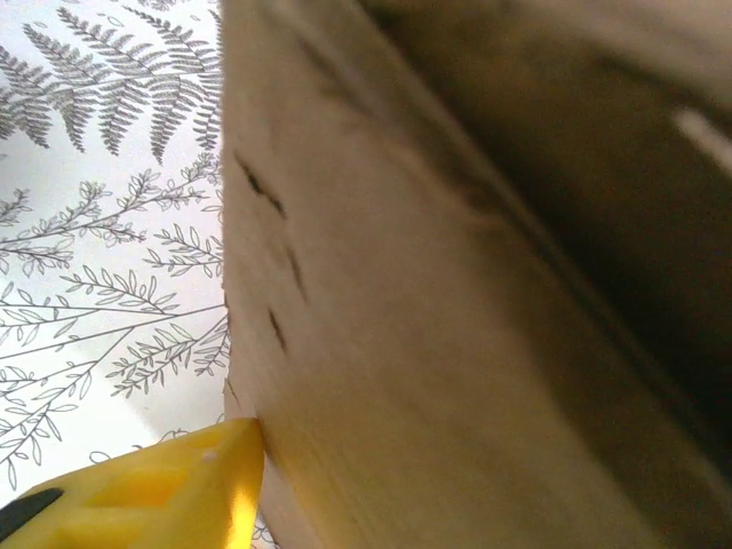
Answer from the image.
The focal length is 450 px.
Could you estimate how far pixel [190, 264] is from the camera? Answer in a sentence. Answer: Along the camera's viewing axis, pixel [190, 264] is 18.0 cm out.
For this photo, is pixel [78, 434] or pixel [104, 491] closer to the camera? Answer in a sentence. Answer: Between pixel [78, 434] and pixel [104, 491], the one closer to the camera is pixel [104, 491].
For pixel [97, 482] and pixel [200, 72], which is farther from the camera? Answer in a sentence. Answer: For pixel [97, 482] versus pixel [200, 72], the deeper object is pixel [200, 72].
